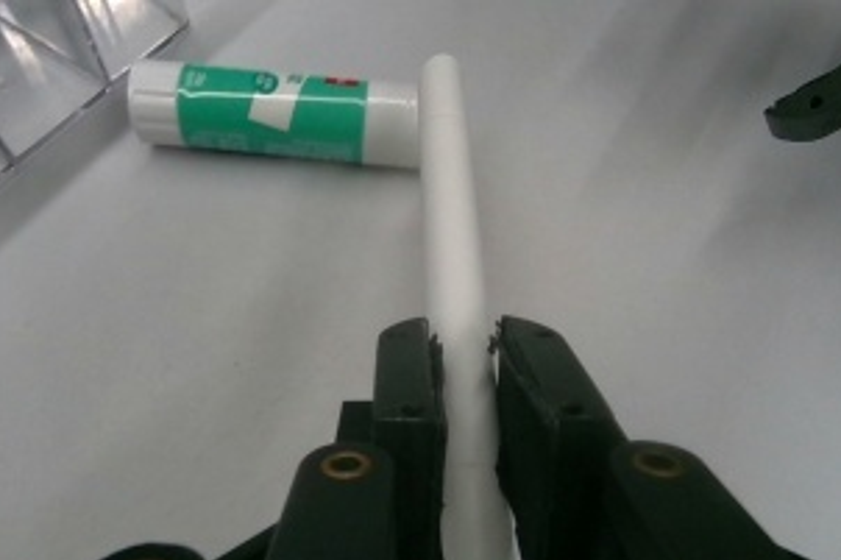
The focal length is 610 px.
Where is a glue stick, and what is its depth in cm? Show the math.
Location: (263, 112)
Edges: (270, 155), (278, 74)
Apparent size = sqrt((278 - 270)**2 + (155 - 74)**2) = 81 px
True size ~ 2.4 cm
Depth = focal length * true size / apparent size = 610 * 2.4 / 81 = 18.1 cm
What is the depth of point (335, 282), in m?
0.186
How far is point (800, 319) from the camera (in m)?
0.196
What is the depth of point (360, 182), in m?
0.202
